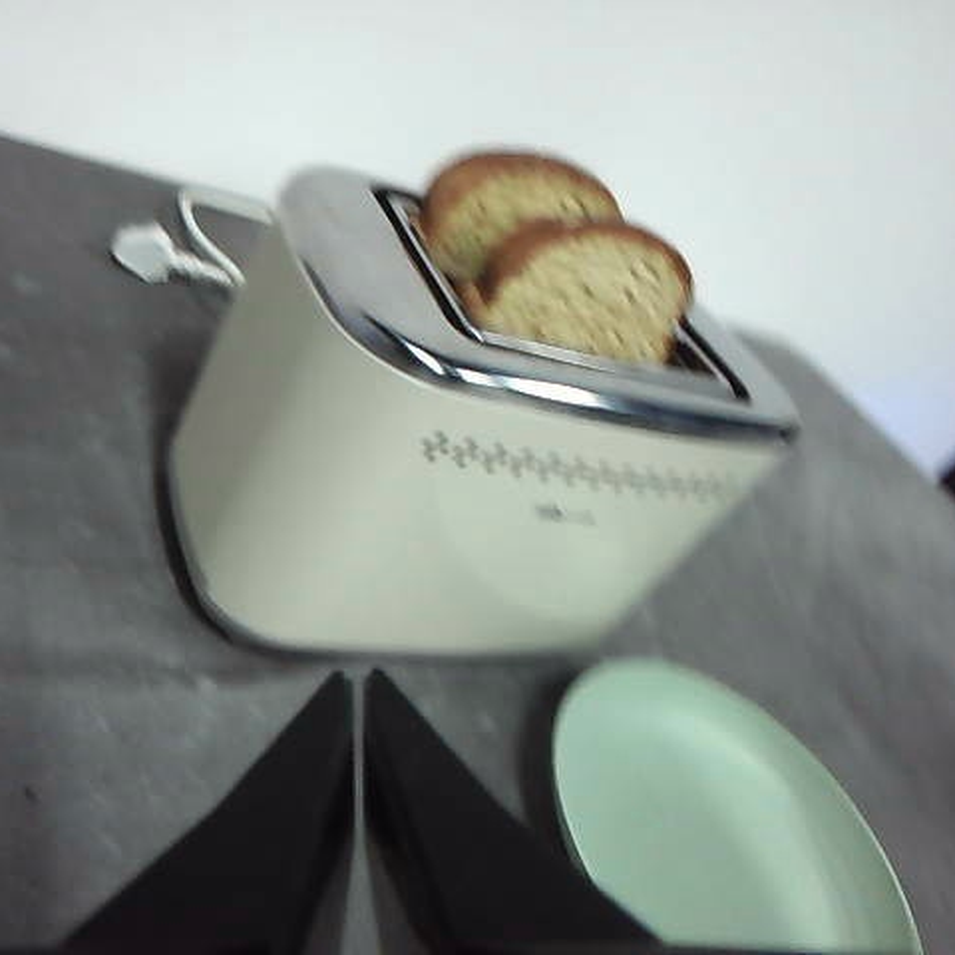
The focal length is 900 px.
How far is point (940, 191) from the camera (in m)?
1.070
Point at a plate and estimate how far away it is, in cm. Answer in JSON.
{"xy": [705, 820], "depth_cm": 46.8}
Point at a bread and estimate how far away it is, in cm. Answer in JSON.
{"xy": [488, 193], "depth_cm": 38.5}
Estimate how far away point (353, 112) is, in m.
0.773
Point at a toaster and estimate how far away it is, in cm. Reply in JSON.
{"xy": [398, 478], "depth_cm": 33.9}
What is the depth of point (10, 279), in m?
0.551
